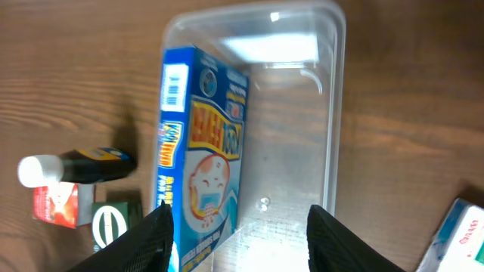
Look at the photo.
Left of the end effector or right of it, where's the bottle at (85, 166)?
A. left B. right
A. left
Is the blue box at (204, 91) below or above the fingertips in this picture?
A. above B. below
A. above
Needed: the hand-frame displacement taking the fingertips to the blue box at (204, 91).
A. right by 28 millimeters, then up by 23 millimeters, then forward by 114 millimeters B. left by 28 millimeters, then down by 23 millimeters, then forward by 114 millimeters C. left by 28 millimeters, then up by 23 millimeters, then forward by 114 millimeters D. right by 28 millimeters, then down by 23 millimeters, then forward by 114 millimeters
C. left by 28 millimeters, then up by 23 millimeters, then forward by 114 millimeters
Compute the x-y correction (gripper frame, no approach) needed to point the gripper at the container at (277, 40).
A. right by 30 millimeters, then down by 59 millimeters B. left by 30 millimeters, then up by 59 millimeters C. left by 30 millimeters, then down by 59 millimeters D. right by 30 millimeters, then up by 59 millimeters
D. right by 30 millimeters, then up by 59 millimeters
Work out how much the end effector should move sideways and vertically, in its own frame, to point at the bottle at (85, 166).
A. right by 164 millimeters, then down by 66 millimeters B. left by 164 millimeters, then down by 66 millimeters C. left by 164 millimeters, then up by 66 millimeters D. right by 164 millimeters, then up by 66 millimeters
B. left by 164 millimeters, then down by 66 millimeters
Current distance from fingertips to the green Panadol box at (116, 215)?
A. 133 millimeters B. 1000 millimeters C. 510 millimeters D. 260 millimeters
D. 260 millimeters
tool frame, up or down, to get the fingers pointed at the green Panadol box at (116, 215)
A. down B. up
A. down
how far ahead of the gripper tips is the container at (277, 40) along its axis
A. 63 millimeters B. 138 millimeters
B. 138 millimeters
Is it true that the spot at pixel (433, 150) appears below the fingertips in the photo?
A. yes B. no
B. no
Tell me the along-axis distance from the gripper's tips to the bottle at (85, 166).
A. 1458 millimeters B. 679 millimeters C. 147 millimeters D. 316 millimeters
C. 147 millimeters
